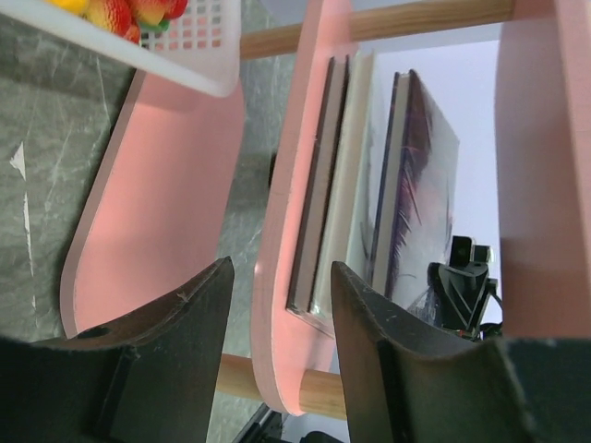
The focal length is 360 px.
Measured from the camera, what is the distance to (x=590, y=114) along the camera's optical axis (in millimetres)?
193

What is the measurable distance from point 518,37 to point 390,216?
0.649 feet

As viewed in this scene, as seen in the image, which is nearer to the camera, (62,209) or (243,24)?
(62,209)

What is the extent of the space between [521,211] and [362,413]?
262mm

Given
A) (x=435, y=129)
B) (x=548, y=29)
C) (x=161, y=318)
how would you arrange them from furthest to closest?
1. (x=435, y=129)
2. (x=548, y=29)
3. (x=161, y=318)

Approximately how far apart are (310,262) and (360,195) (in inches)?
2.28

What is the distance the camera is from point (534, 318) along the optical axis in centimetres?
24.1

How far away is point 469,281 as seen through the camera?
1.280ft

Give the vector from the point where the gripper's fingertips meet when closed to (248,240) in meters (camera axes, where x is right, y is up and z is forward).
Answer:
(-0.068, -0.010, 0.446)

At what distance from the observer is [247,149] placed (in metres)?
0.58

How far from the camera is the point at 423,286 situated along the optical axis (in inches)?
12.76

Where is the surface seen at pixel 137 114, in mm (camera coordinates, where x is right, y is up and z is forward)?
(-142, 99, 326)

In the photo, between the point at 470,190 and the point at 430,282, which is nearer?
the point at 430,282

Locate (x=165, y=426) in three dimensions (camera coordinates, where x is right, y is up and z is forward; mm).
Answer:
(-28, -44, 77)

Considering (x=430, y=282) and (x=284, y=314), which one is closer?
(x=284, y=314)

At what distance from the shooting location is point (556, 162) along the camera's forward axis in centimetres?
21.2

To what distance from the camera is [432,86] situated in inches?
29.59

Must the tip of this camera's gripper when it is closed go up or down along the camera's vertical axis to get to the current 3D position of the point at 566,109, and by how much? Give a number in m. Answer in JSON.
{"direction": "up", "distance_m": 0.081}

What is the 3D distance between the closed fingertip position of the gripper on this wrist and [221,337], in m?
0.04

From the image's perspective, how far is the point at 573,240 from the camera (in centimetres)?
18.5

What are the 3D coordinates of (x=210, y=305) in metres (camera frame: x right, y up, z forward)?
(-0.026, -0.025, 0.111)

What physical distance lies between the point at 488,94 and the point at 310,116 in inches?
24.05

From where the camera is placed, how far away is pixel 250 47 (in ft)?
1.38

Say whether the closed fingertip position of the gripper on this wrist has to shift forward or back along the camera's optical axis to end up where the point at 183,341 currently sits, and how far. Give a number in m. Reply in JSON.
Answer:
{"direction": "back", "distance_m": 0.063}

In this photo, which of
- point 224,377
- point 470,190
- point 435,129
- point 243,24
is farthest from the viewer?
point 470,190

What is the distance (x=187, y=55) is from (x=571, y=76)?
0.30 metres
